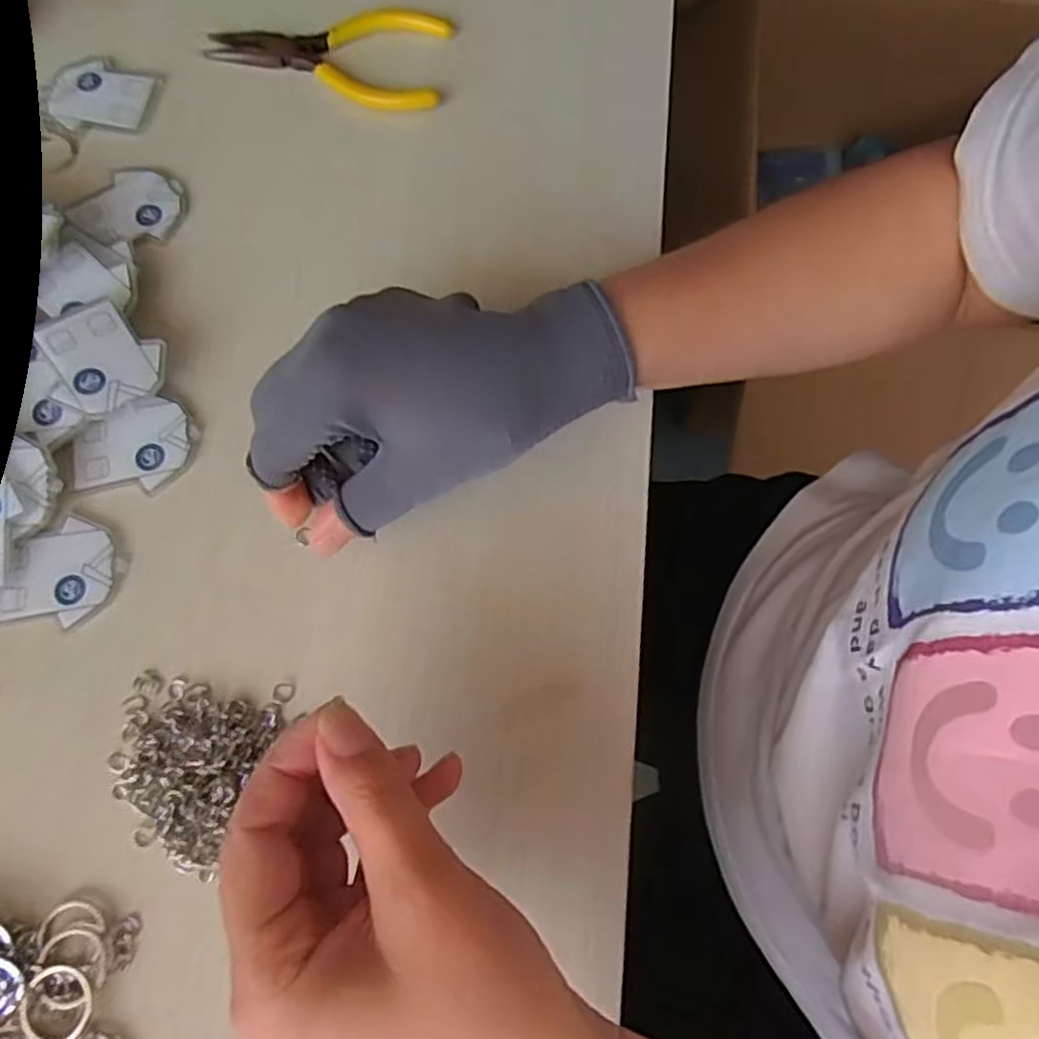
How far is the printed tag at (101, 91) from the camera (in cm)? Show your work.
Edges: (42, 95), (155, 95)
Actual size parallel to the image plane ≈ 5.8 cm
Apparent size = 155 - 42 = 113 px
Focal length ≈ 740 px
Distance = focal length · actual size / apparent size = 740 · 5.8 / 113 = 38.0 cm
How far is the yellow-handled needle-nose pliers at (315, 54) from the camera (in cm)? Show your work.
Edges: (204, 50), (442, 97)
Actual size parallel to the image plane ≈ 12.7 cm
Apparent size = √((442 - 204)² + (97 - 50)²) = 243 px
Distance = focal length · actual size / apparent size = 740 · 12.7 / 243 = 38.7 cm
